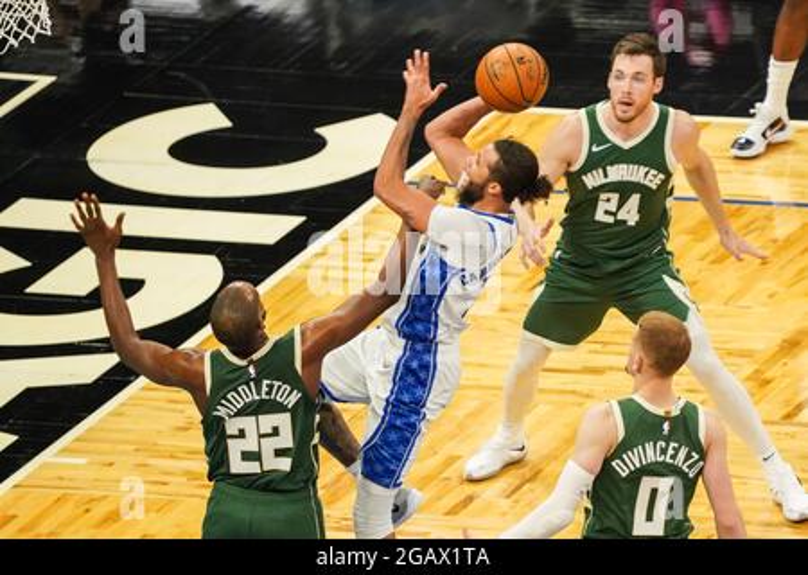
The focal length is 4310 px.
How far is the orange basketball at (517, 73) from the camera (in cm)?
1804.6
